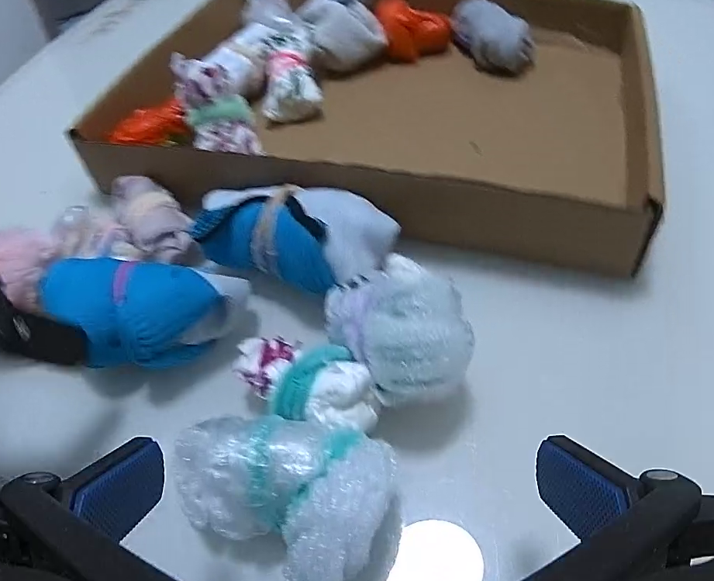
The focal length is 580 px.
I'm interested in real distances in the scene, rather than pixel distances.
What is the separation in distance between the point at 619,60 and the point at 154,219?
1.025ft

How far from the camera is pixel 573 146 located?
29.3 cm

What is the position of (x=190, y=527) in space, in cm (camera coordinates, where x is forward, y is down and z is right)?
(19.4, 8.6, -6.1)

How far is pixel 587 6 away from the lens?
0.331m

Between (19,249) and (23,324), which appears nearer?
(23,324)

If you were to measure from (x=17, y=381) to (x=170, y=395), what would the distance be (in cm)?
8.8

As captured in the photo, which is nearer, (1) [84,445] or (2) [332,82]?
(1) [84,445]

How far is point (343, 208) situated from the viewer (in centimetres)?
22.9

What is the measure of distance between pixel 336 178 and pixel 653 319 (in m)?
0.148

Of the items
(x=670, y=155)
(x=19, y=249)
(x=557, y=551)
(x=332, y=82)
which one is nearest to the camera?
(x=557, y=551)

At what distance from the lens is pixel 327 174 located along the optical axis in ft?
0.794

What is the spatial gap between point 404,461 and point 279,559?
0.057 meters

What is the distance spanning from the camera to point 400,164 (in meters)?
0.299

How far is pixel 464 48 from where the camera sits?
1.206 ft

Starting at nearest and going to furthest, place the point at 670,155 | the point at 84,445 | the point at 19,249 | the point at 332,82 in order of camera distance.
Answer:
the point at 84,445 → the point at 19,249 → the point at 670,155 → the point at 332,82

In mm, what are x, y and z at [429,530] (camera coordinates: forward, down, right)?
(184, 81, 25)

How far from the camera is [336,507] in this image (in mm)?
139

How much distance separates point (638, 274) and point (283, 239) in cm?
15.6

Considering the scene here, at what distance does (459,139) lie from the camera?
1.009ft

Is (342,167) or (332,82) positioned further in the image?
(332,82)

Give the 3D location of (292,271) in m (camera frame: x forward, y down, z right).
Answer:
(0.228, -0.008, -0.025)

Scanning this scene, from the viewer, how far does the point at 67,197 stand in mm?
334
